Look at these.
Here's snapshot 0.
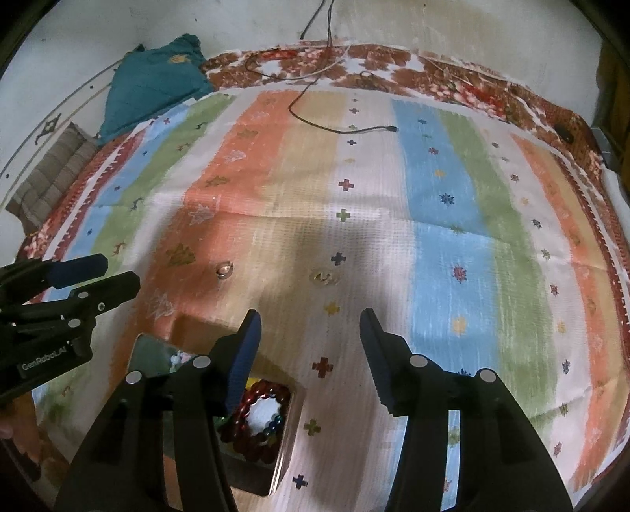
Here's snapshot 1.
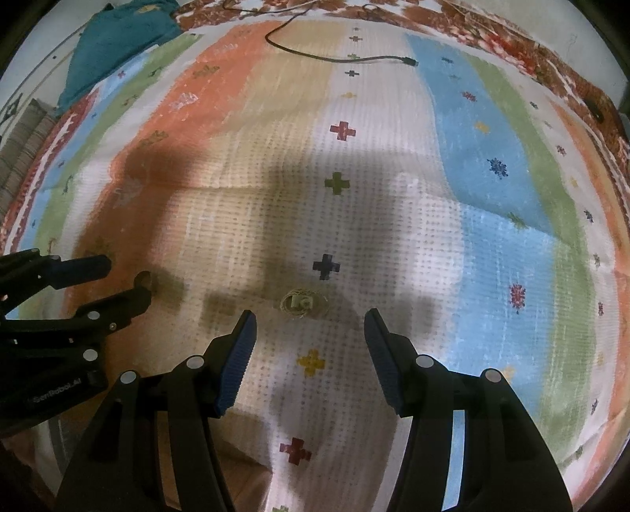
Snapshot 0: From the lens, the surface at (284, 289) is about 248 millimetres away.
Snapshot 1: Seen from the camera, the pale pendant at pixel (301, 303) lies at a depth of 137 millimetres.
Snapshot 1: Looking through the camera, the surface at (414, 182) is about 145 millimetres away.
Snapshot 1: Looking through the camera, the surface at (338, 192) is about 156 millimetres away.
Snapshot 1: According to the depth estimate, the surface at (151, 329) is 133 millimetres from the camera.
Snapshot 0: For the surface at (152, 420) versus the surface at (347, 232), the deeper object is the surface at (347, 232).
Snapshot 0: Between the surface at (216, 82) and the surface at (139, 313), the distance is 722 millimetres.
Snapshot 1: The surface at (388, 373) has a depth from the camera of 81 millimetres.
